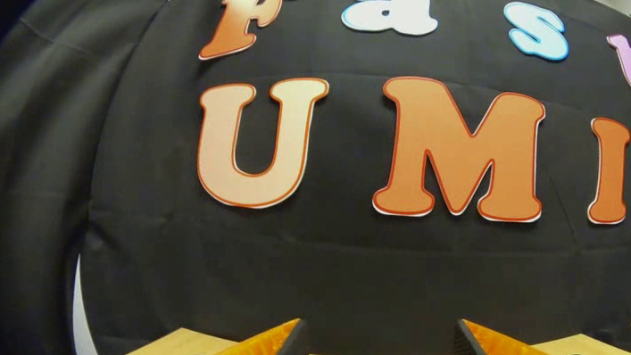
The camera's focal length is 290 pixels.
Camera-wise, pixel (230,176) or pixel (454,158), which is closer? pixel (454,158)
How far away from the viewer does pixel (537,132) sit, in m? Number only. 0.490
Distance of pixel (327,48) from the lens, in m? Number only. 0.629
